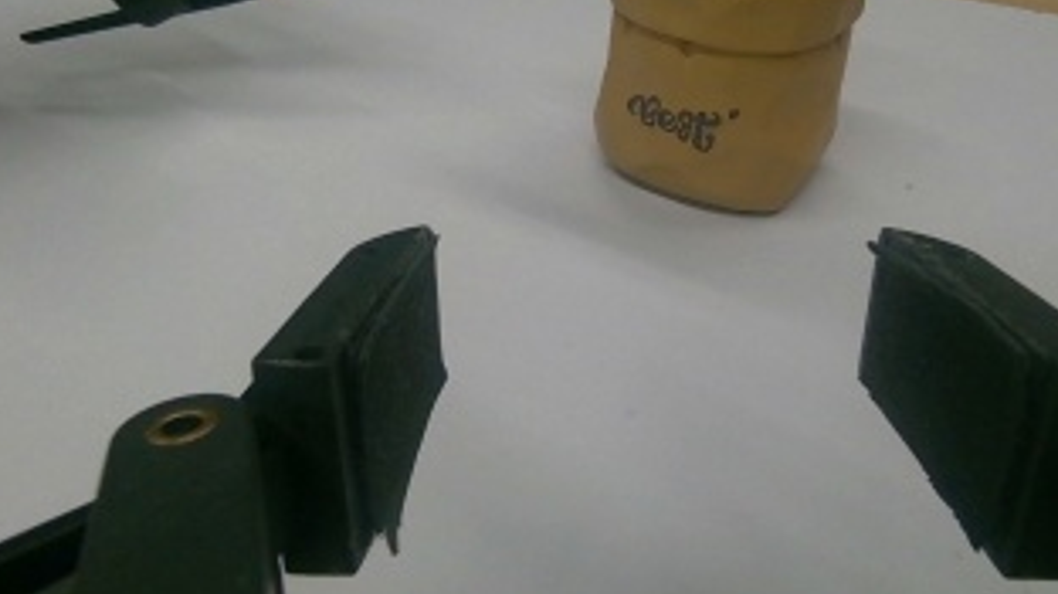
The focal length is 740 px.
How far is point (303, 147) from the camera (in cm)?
29.0
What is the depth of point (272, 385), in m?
0.067
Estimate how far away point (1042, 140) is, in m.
0.280
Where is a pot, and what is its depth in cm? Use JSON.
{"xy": [720, 83], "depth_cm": 21.8}
